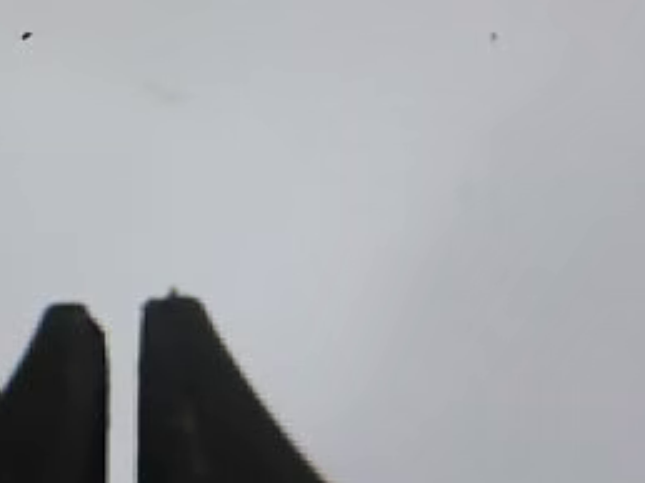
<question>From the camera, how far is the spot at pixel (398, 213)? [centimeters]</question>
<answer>About 38.1 centimeters.</answer>
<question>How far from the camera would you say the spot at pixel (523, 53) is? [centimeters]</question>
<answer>Around 40.7 centimeters.</answer>
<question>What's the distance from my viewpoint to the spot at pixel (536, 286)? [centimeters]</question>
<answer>37.9 centimeters from the camera.</answer>
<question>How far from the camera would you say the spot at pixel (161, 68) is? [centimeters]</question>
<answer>Roughly 38.8 centimeters.</answer>
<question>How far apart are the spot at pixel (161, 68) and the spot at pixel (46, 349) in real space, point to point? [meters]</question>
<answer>I'd say 0.292 meters.</answer>
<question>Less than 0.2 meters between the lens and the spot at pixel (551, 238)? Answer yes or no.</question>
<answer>No.</answer>
